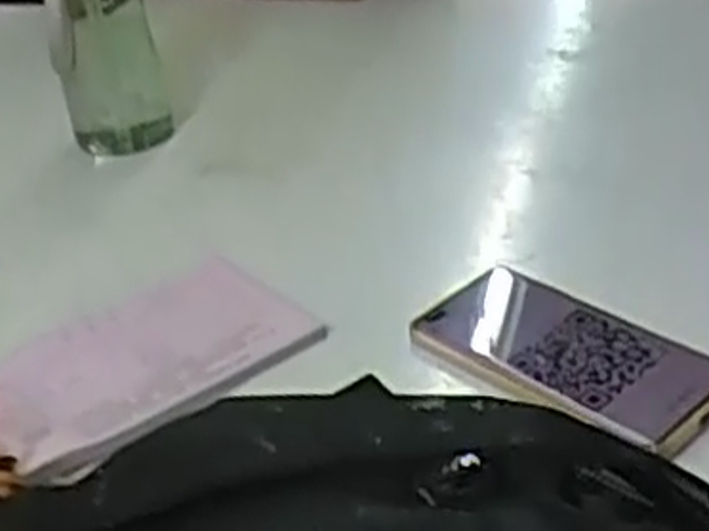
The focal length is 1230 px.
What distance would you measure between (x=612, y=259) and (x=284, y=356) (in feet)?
1.732

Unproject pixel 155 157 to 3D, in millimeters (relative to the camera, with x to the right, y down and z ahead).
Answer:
(-139, -77, 878)

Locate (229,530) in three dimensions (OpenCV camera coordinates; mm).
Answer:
(-46, 99, 472)

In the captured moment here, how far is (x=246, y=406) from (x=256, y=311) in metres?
0.147

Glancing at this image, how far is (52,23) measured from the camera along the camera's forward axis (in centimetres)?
83.7

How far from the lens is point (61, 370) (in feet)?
2.195

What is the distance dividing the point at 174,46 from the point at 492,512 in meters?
0.954

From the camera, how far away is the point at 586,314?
0.627 metres

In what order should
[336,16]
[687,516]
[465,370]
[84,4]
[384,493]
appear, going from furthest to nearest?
[336,16] > [84,4] > [465,370] > [687,516] > [384,493]

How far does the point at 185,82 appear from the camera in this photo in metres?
1.366

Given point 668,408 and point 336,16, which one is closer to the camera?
point 668,408

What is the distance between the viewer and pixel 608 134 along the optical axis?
3.390 ft

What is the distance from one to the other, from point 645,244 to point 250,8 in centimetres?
44.5

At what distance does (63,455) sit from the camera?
58.8cm

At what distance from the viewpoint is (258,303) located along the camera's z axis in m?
0.689

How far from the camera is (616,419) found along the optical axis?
1.847 ft

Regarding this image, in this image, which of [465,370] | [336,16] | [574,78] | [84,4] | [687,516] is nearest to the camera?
[687,516]

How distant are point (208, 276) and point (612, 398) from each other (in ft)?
0.821

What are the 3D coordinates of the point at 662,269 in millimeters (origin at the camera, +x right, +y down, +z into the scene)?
(292, 4, 1145)

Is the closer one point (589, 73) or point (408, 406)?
point (408, 406)

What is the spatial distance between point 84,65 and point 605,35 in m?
0.429

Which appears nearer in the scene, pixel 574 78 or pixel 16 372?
pixel 16 372

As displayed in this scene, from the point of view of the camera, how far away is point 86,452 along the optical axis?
59.0cm
